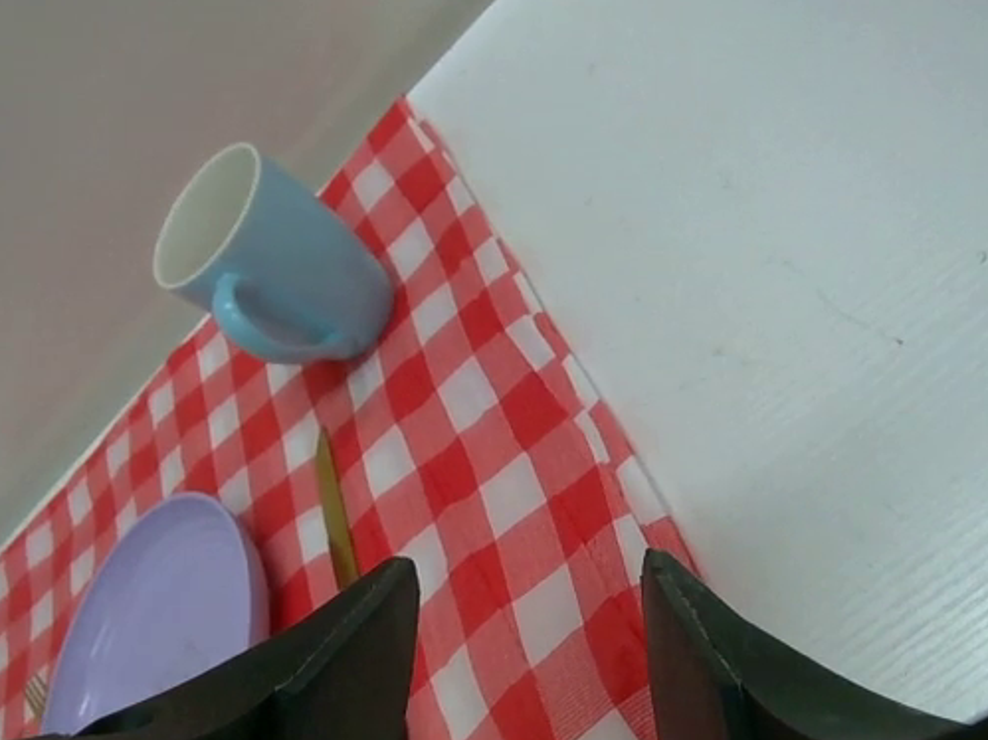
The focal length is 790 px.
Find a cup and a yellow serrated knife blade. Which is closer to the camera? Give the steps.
Cup: at (250, 248), depth ≈ 35.9 cm
Yellow serrated knife blade: at (325, 469), depth ≈ 41.3 cm
Comparison: 35.9 < 41.3
Answer: cup
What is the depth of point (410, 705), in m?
0.324
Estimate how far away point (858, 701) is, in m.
0.078
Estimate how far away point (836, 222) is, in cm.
28.9
